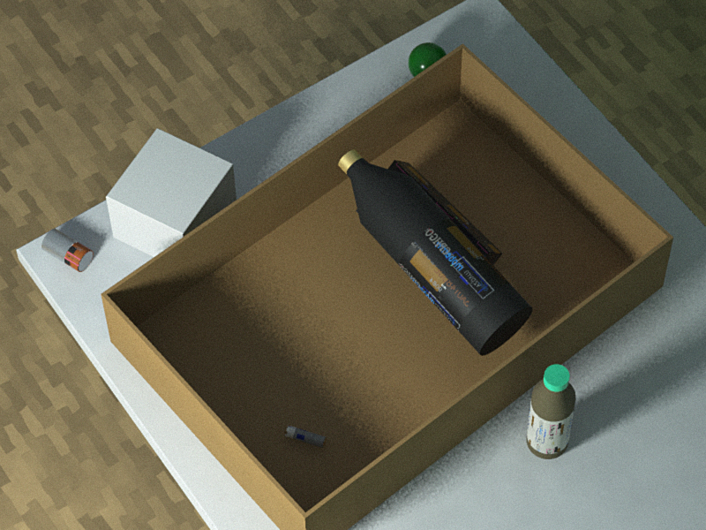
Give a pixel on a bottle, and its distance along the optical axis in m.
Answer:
[551,413], 2.640 m

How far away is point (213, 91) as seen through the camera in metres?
3.812

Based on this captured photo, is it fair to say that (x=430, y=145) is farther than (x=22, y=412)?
No

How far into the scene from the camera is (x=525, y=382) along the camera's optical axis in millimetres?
2764

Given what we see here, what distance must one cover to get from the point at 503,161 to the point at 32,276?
0.649 meters

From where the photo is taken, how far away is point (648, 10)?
389.7 cm

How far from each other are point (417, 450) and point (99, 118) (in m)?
1.316

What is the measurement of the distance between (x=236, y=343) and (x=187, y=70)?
43.61 inches

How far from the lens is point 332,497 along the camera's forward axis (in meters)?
2.584

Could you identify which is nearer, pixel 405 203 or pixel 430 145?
pixel 405 203

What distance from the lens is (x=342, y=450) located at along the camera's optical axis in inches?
108.13

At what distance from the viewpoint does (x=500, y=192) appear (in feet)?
9.669

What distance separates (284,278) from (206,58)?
3.459 feet

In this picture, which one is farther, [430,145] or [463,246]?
[430,145]

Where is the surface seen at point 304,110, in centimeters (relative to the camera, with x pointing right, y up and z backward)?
(-6.6, 21.2, -302.3)

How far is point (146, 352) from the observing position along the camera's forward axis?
2718 millimetres

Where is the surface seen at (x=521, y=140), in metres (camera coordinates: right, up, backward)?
(0.226, 0.167, -2.944)

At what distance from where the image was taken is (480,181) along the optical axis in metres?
2.956
